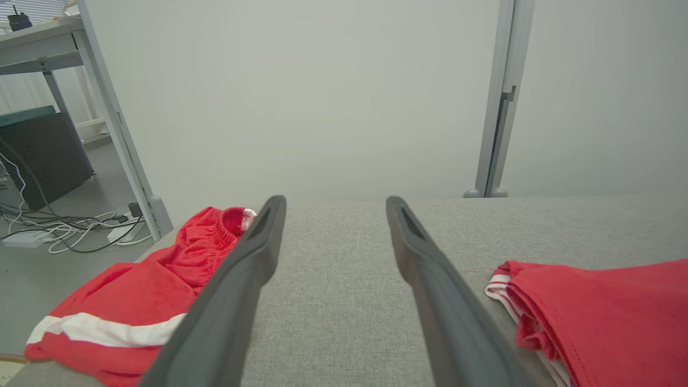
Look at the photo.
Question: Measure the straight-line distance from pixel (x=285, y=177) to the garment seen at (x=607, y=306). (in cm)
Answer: It's about 68.4 cm.

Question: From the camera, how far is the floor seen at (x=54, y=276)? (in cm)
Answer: The depth is 89.7 cm.

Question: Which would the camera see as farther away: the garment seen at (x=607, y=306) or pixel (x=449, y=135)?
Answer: It would be pixel (x=449, y=135).

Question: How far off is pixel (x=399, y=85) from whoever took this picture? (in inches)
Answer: Roughly 24.2 in.

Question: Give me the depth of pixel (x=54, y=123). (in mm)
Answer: The camera is 1453 mm from pixel (x=54, y=123).

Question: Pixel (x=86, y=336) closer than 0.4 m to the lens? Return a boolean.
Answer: true

